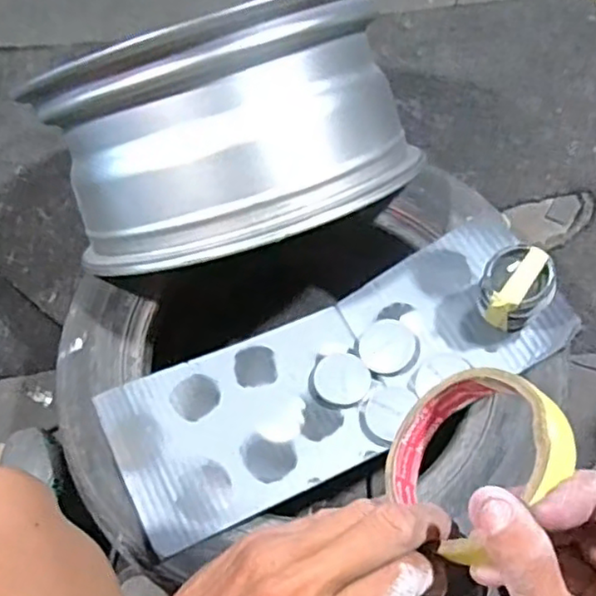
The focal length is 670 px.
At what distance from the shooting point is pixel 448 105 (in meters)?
1.027

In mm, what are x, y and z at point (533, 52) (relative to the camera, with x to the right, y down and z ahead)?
(352, -360, 1058)

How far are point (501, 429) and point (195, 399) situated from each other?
1.020ft

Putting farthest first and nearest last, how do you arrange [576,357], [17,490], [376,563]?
[576,357], [17,490], [376,563]

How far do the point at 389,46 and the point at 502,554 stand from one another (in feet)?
3.145

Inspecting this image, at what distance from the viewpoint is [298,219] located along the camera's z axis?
618mm

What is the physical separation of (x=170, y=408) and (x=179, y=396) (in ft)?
0.050

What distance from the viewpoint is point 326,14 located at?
0.633 meters

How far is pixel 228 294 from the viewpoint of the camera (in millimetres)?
911

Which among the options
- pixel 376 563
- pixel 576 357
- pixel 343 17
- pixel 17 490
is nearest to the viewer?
pixel 376 563

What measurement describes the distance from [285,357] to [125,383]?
172mm

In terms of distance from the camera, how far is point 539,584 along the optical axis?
23.2 cm

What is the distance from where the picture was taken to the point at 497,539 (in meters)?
0.248

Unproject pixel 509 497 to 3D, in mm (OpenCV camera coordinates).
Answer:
(81, 78, 251)

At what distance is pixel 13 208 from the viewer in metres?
1.003

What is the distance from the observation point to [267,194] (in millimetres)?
623

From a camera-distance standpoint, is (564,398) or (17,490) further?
(564,398)

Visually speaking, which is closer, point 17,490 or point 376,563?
point 376,563

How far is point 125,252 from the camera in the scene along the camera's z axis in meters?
0.679

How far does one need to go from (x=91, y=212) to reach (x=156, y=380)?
188 millimetres

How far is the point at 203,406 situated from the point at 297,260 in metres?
0.318

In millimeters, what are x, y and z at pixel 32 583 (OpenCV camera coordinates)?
(-160, 173, 379)

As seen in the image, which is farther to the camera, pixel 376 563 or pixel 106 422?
pixel 106 422
